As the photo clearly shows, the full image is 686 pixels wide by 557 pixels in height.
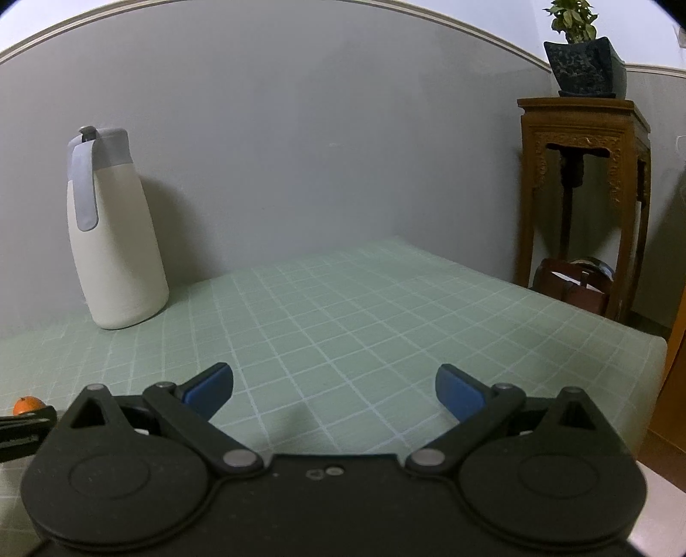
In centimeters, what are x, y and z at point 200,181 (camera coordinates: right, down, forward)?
(-22.1, -18.1, 46.7)

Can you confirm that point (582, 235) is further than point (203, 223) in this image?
Yes

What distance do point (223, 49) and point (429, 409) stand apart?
0.591 meters

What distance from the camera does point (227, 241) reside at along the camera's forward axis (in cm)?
51.7

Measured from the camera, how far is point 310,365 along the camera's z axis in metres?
0.270

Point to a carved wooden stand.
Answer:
(627,186)

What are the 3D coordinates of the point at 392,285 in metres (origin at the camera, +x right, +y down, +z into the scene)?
(0.075, -0.008, 0.416)

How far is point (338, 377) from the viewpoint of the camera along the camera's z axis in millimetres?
251

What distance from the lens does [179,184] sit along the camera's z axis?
45.4 centimetres

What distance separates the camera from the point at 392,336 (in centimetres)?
30.0

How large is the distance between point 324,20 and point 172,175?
0.410 m

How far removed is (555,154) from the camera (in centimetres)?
73.6

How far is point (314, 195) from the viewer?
0.556 m

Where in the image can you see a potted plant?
(583, 59)

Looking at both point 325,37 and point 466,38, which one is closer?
point 325,37

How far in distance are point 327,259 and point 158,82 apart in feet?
1.429

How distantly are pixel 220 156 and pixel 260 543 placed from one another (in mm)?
535

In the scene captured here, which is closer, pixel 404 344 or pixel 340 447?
pixel 340 447

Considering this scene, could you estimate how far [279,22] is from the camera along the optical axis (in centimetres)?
41.7
